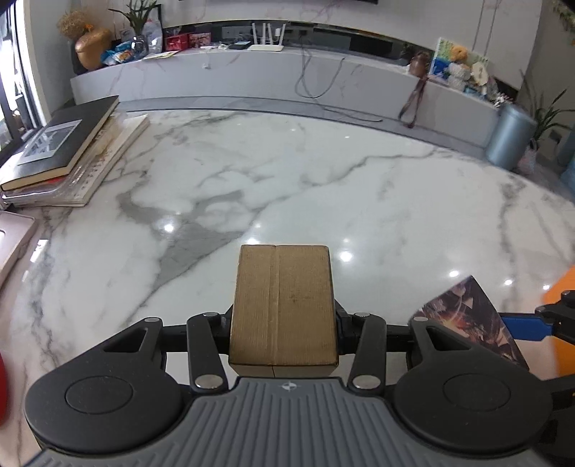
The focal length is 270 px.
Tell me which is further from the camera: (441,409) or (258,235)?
(258,235)

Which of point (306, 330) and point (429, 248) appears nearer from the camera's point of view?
point (306, 330)

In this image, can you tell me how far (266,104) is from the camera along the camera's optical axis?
140.3cm

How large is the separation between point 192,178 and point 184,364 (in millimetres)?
203

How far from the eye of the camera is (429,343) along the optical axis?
0.07 m

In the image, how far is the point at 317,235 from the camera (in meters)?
0.24

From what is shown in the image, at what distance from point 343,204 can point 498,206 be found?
24.9cm

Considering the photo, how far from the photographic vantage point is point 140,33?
4.023 ft

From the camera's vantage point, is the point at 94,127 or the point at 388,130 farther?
the point at 388,130

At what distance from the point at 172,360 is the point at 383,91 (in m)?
1.60

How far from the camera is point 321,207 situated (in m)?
0.27

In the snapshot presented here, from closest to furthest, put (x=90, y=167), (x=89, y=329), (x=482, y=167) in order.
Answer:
(x=89, y=329) < (x=90, y=167) < (x=482, y=167)

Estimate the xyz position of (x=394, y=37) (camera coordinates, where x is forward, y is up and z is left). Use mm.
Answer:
(1214, 1256, -652)

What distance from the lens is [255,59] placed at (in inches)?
50.22

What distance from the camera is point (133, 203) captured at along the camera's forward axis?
10.06 inches

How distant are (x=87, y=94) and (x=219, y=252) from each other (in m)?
2.34

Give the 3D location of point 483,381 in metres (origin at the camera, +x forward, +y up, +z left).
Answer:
(0.048, -0.036, -0.050)

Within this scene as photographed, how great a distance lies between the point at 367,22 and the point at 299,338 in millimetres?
1800

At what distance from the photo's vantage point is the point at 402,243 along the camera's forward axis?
0.24 meters

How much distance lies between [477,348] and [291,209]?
21.6 cm

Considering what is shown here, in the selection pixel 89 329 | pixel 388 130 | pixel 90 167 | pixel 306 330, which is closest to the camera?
pixel 306 330

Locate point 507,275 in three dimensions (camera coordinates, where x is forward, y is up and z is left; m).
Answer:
(0.222, -0.039, -0.241)

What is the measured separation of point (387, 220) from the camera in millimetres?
260
